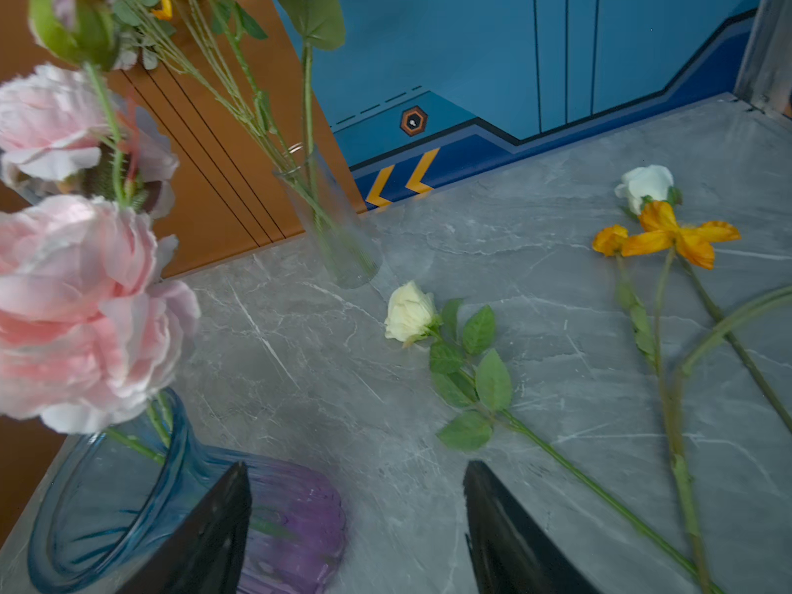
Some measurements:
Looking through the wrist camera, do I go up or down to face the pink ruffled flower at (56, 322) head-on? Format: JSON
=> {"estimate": "up"}
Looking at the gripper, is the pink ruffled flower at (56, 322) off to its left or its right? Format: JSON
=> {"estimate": "left"}
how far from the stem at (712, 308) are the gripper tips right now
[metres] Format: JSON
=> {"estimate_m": 0.389}
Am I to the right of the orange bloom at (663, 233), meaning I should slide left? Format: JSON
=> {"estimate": false}
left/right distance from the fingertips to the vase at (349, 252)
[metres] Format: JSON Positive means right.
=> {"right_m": -0.005}
